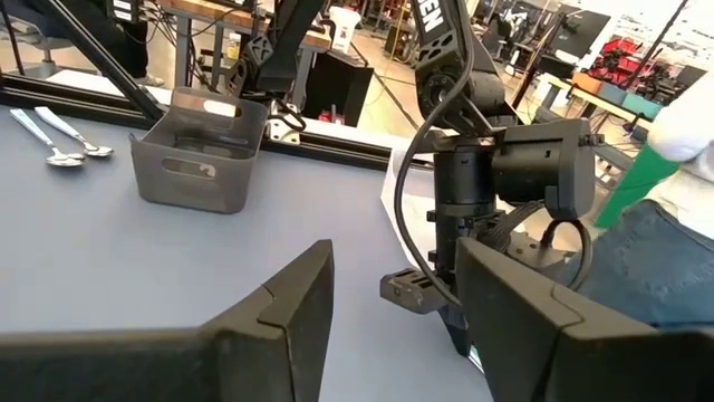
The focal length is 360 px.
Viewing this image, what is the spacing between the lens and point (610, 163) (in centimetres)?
294.7

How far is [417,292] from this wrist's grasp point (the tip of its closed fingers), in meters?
0.20

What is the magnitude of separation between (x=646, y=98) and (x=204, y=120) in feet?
12.10

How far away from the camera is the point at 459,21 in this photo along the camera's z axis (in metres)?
0.31

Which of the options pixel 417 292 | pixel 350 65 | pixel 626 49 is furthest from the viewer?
pixel 626 49

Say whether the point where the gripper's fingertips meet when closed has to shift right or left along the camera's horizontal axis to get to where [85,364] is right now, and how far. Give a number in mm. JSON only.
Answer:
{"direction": "left", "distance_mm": 37}

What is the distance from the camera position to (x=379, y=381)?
320 mm

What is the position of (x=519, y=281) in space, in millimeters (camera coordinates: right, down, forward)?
(34, 17, 76)

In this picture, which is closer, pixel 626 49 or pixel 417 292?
pixel 417 292

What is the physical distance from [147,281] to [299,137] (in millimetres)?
372

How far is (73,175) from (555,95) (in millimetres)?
3939

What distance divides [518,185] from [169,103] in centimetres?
55.6

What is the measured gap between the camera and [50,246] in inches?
13.37

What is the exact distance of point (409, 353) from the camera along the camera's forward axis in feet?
1.16

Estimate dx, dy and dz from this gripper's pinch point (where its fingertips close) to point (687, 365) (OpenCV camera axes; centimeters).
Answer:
(2.5, -0.1, -7.0)

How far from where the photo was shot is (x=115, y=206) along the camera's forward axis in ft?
1.33

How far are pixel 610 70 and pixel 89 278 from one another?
414.9 cm

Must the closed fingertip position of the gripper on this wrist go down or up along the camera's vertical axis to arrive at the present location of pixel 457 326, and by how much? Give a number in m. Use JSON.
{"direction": "down", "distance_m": 0.101}

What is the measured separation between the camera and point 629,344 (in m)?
0.05

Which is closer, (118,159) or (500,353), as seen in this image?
(500,353)

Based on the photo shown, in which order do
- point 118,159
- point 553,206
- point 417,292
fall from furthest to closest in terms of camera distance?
point 118,159, point 417,292, point 553,206

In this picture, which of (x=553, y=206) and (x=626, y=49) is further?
(x=626, y=49)

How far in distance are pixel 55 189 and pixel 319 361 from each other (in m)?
0.46

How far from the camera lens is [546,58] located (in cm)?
351.0

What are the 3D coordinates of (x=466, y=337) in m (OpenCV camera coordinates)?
(0.108, 0.135, 0.354)

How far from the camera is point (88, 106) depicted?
533 mm

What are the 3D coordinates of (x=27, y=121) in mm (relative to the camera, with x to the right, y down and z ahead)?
(-435, -103, 478)
